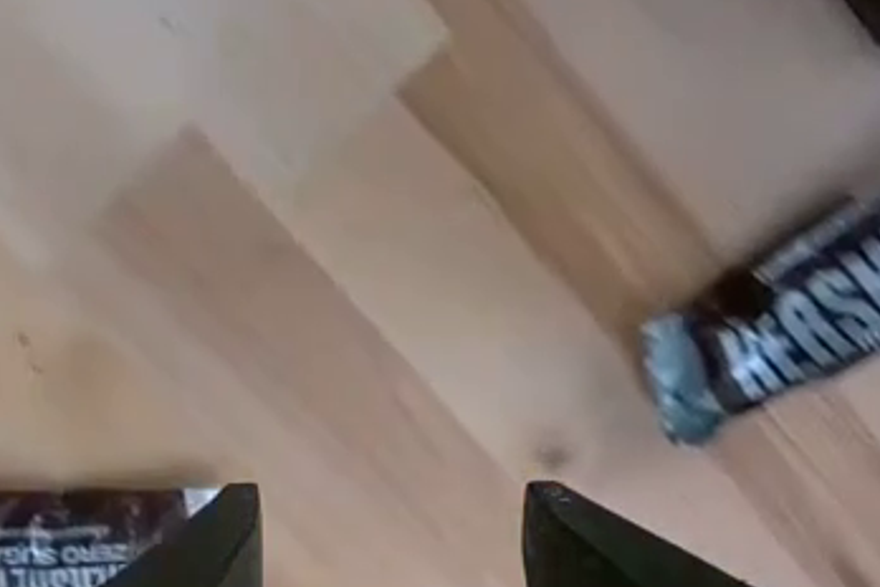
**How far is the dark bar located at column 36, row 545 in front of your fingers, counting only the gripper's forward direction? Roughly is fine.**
Approx. 0.05 m.

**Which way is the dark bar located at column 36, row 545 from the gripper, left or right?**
Left.

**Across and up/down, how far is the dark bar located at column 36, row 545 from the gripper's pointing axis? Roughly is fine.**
0.07 m left / 0.03 m down.

